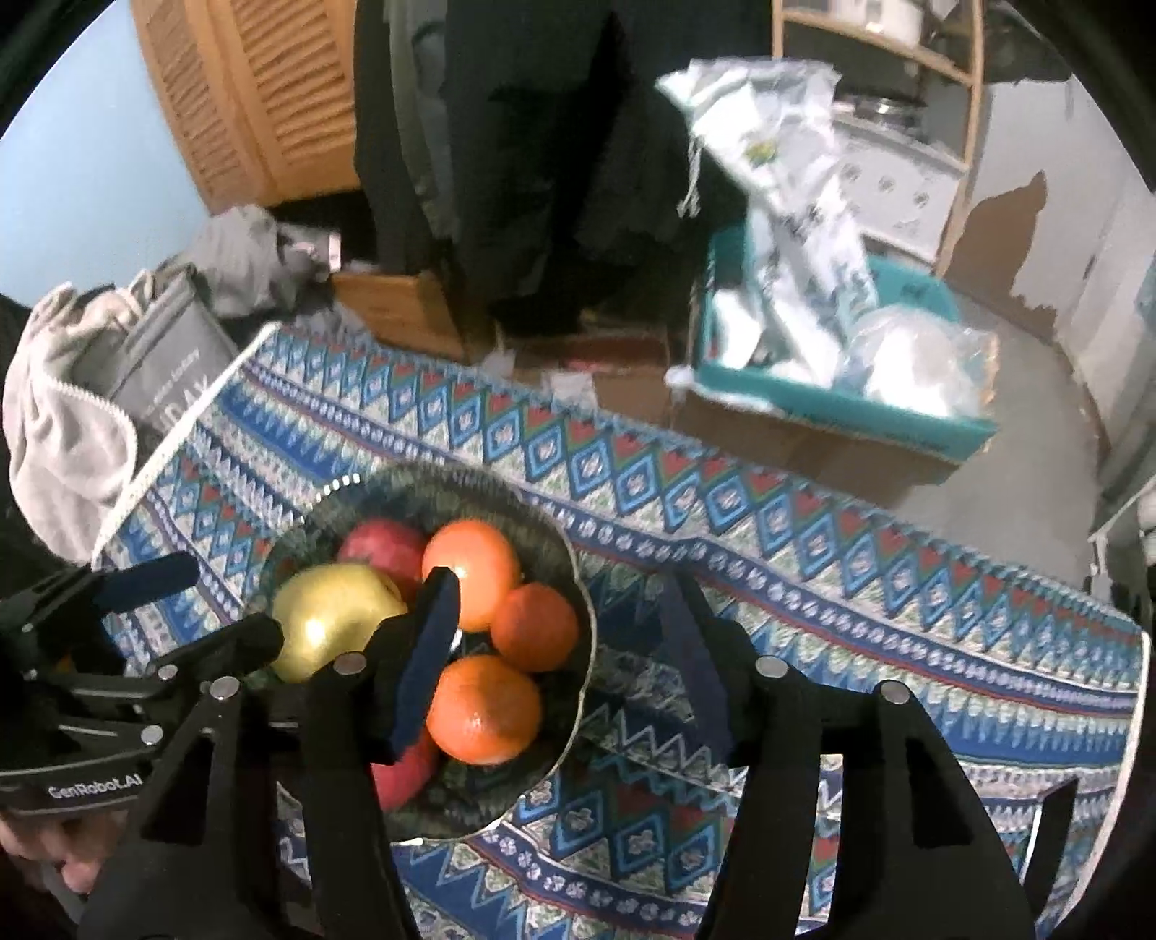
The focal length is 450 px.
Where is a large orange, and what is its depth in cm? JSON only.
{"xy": [483, 716], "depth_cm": 19.6}
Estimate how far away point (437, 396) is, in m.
0.366
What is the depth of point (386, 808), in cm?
17.6
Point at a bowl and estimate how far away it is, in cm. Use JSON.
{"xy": [463, 797], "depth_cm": 21.1}
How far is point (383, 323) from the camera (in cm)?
88.5
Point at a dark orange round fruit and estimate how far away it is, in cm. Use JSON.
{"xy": [535, 621], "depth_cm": 21.9}
